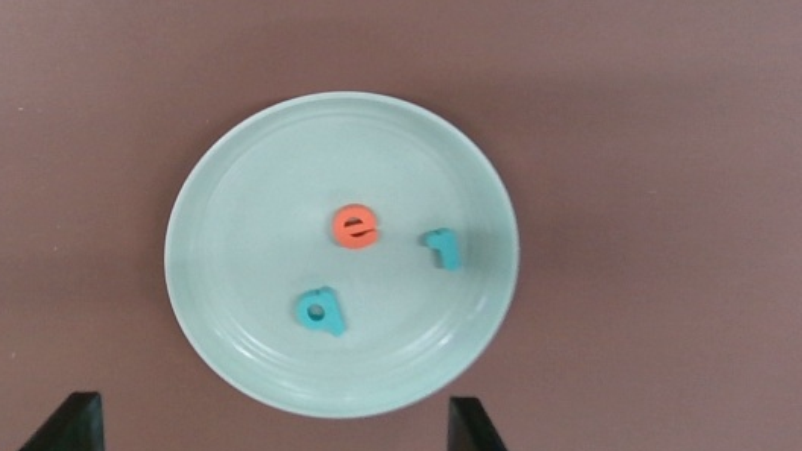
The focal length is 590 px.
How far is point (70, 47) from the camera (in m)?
0.319
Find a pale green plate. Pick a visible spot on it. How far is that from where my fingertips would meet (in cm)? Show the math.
Where the fingertips would meet: pixel (281, 409), depth: about 16.4 cm
Pale green plate: pixel (257, 223), depth: about 34.6 cm
Forward = object depth - fingertip depth = 34.6 - 16.4 = 18.2 cm
Right of the fingertips: about -2.6 cm
Down from the fingertips: about -4.3 cm
Total distance = sqrt(forward^2 + right^2 + down^2) = sqrt(18.2^2 + (-2.6)^2 + (-4.3)^2) = 18.9 cm
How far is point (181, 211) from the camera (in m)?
0.322
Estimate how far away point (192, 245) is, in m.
0.339
